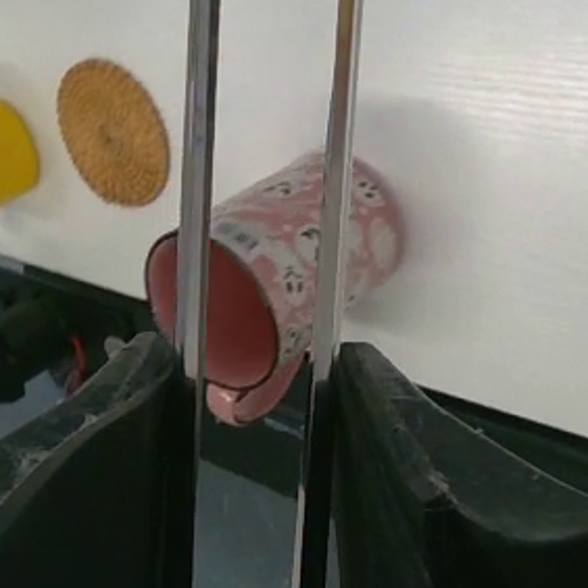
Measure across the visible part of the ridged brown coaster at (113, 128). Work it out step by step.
True span ≈ 10.5 cm
Opposite edges: (79, 64), (148, 202)
Span in the image = √((148 - 79)² + (202 - 64)²) = 154 px
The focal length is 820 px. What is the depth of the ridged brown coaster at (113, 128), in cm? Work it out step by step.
Distance = focal length · true span / span in the image = 820 · 10.5 / 154 = 55.9 cm
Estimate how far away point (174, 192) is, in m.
0.557
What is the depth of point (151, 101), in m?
0.534
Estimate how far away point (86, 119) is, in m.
0.577
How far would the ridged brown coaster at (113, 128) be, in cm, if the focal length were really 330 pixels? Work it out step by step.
Distance = focal length · true span / span in the image = 330 · 10.5 / 154 = 22.5 cm
